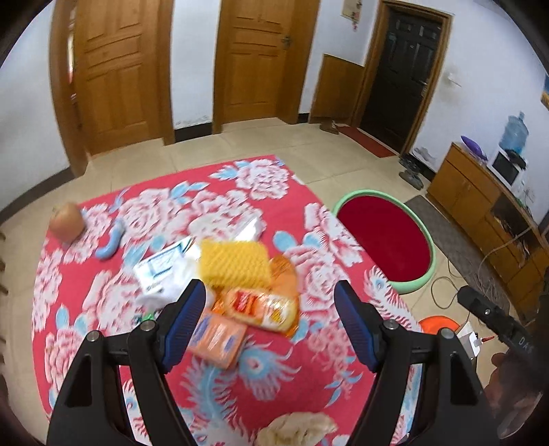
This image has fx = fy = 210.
Estimate how far from the lens the yellow sponge @ 237,262 is. Reply in plain English.
Answer: The camera is 0.221 m from the yellow sponge @ 237,262.
What depth would a depth sensor at the camera report for the orange wrapper @ 259,305? Reply in plain English.
Answer: That's 0.208 m.
Is the smaller orange packet @ 218,338 or is the point at 437,197 the farther one from the camera? Reply in plain English.
Answer: The point at 437,197 is farther.
What is the direct line distance between the white leaflet @ 163,266 and the desk @ 309,213? Reply in plain English.
Answer: Around 0.243 m.
What distance is the point at 421,338 from the camera at? Reply in plain English.
Answer: Roughly 0.061 m.
Of the desk @ 309,213 and the white leaflet @ 163,266, which sits deeper in the scene? Reply in plain English.
Answer: the desk
How far would I have to move to get from the yellow sponge @ 237,262 to the smaller orange packet @ 218,338 in a straight line? Reply in plain English.
Answer: My estimate is 0.084 m.
